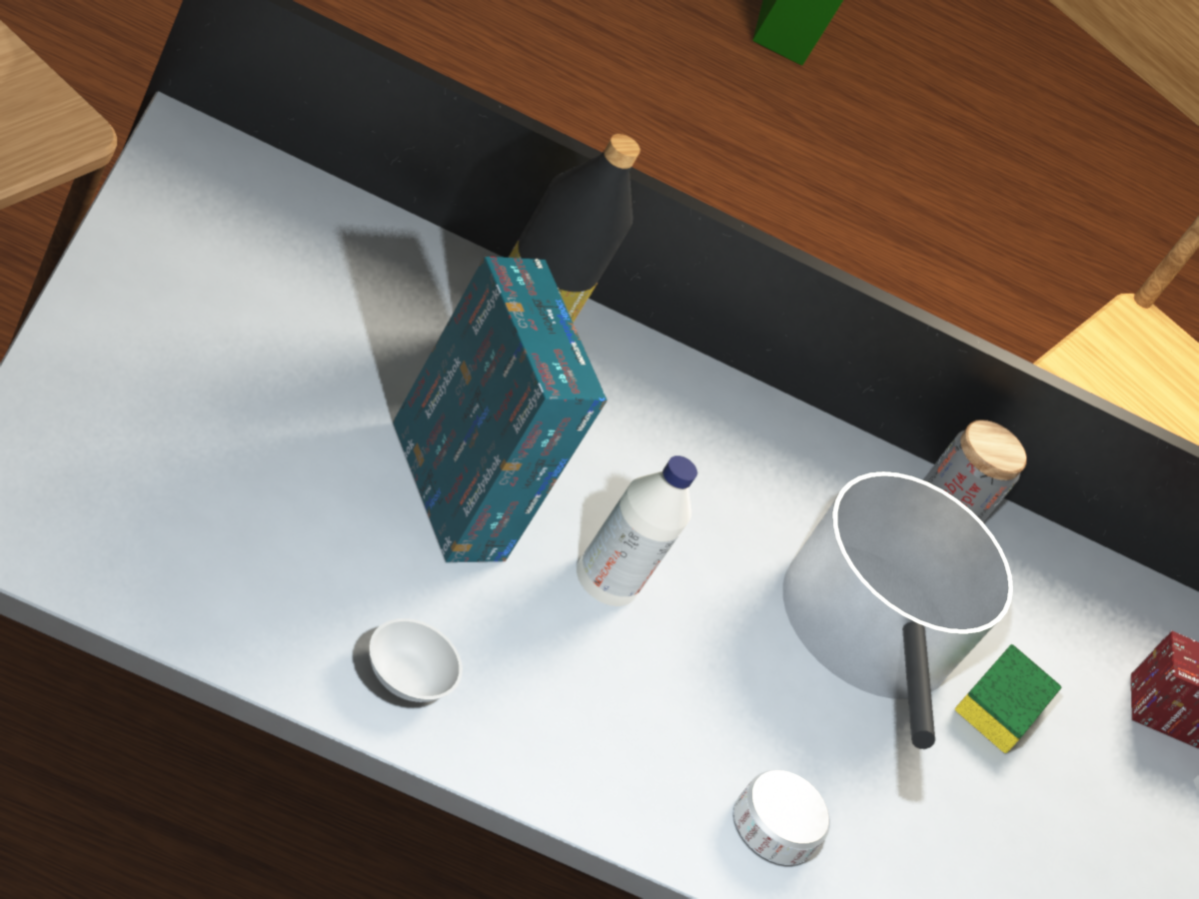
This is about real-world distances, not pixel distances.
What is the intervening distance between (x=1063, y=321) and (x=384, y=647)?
2342 mm

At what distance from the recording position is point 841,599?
2448mm

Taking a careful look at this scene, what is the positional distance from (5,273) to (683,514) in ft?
4.42

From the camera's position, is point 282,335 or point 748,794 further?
point 282,335

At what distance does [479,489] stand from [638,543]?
0.16 meters

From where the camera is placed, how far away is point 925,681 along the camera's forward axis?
234.0 centimetres

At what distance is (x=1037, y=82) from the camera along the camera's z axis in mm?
4845

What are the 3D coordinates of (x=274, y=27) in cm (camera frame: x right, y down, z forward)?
(-33.0, -42.8, 256.5)

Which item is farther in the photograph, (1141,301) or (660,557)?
(1141,301)

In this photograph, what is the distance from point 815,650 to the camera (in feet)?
8.18

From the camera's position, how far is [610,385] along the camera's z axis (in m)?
2.64

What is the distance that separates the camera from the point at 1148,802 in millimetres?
2564

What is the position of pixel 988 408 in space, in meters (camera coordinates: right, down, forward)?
(0.418, -0.045, 2.718)

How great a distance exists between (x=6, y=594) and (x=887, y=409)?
103.1cm

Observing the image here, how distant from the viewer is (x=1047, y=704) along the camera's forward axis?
2547 mm

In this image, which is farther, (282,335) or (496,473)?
(282,335)

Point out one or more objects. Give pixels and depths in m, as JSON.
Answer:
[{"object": "can", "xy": [781, 817], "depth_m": 2.286}, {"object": "bottle", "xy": [637, 533], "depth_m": 2.356}]

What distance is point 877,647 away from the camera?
2451 millimetres
